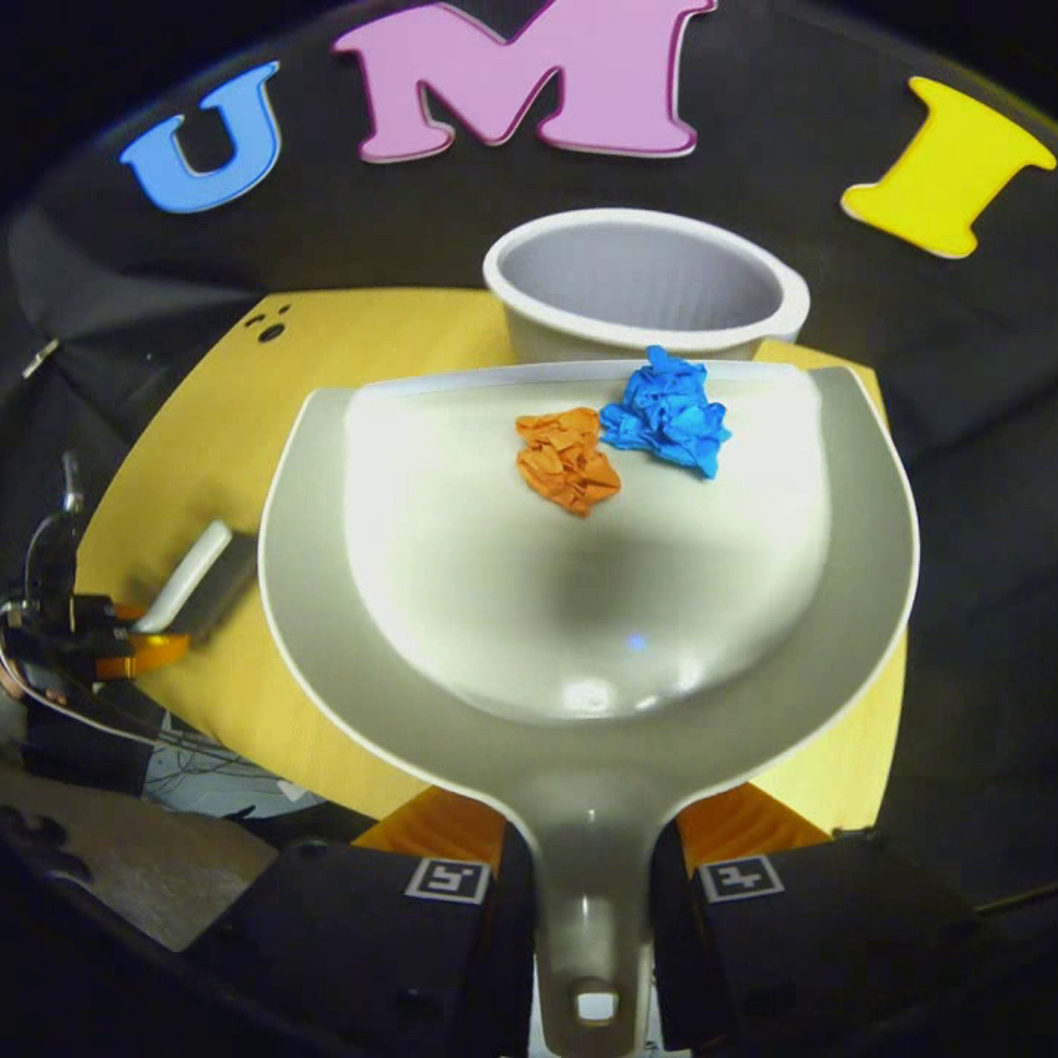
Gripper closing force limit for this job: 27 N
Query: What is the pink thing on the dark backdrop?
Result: A letter M
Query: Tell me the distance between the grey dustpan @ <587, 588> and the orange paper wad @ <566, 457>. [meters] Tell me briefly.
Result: Just about 0.05 meters.
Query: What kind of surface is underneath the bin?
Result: It is a yellowish, wood-look tabletop.
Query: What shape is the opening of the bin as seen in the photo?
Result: The opening of the bin looks oval.
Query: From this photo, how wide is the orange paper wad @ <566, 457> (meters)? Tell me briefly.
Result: Roughly 0.03 meters.
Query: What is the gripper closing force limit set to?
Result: 27 N
